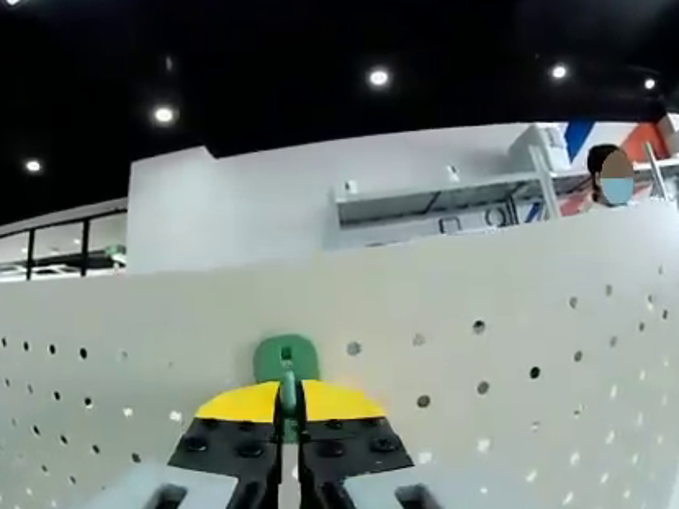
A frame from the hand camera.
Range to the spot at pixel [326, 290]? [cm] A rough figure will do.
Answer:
Somewhere near 14 cm.
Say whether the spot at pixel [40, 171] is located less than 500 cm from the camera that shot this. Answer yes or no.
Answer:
yes
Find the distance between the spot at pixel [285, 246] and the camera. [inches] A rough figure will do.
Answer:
It's roughly 103 in from the lens.
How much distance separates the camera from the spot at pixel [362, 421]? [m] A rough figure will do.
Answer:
0.09 m.
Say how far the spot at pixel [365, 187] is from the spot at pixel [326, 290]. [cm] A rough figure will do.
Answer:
It's about 265 cm.
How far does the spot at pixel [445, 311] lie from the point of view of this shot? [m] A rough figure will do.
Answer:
Estimated at 0.13 m.
